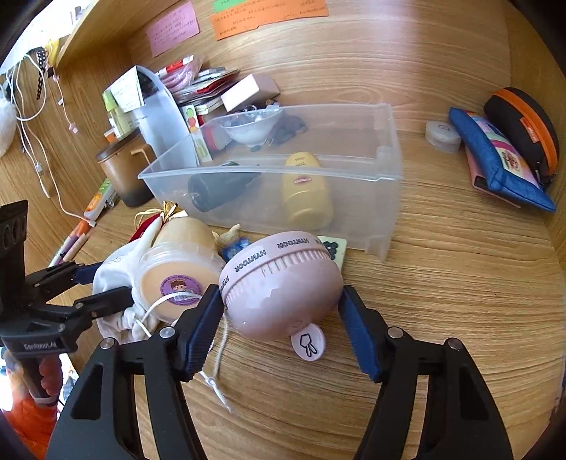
Looking at the picture, what's the actual width of the pink timer?
5.5 cm.
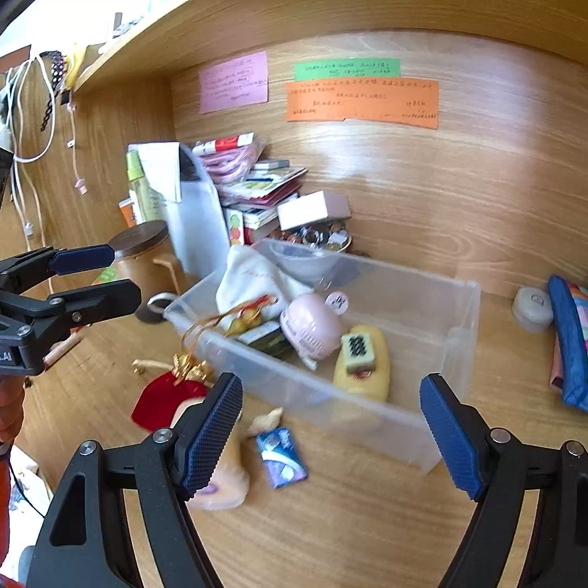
Looking at the picture, what's the actual width of the pink round case?
5.9 cm.
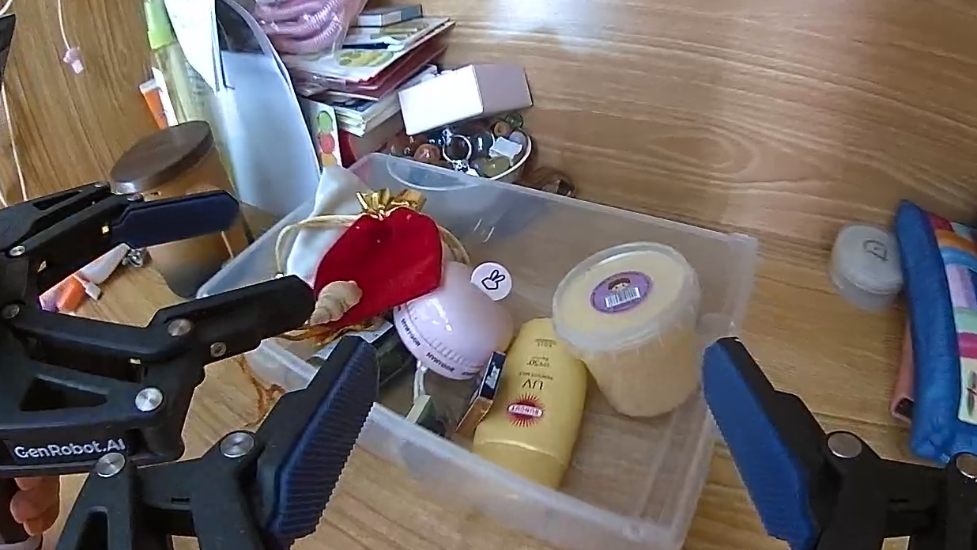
Looking at the picture, what's the actual width of the lidded tub?
6.1 cm.
